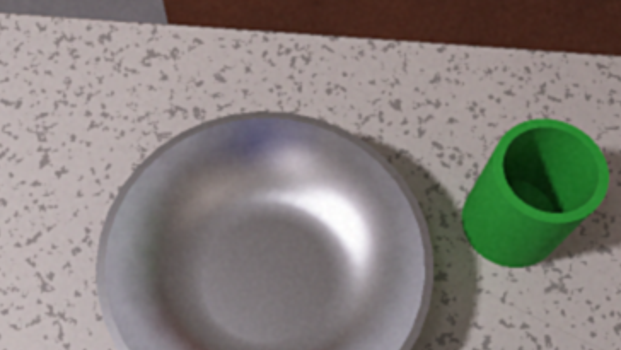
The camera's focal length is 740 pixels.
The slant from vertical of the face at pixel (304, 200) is 66 deg.
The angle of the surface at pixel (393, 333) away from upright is 35 deg.
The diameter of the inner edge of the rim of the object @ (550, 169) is 3.2 cm.
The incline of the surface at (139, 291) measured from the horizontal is 46 deg.
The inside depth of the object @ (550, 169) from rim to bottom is 4.0 cm.
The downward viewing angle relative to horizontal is 64 deg.
